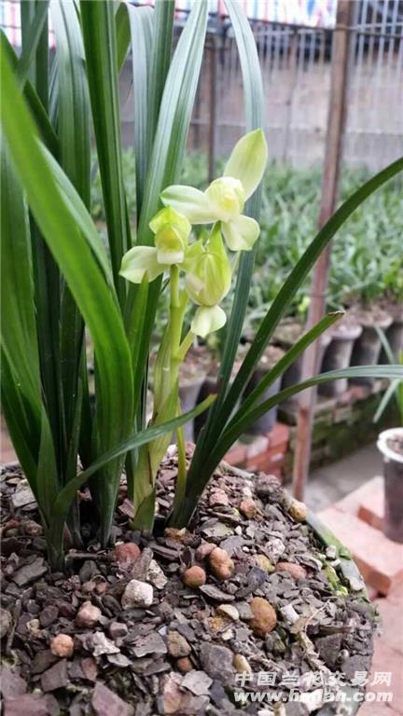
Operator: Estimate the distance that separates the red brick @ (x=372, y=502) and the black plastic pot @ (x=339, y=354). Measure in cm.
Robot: Roughly 46.9 cm.
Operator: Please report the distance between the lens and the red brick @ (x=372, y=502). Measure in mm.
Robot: Depth: 1464 mm.
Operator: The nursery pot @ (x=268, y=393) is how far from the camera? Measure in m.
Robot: 1.642 m from the camera.
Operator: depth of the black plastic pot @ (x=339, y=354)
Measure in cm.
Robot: Depth: 187.6 cm.
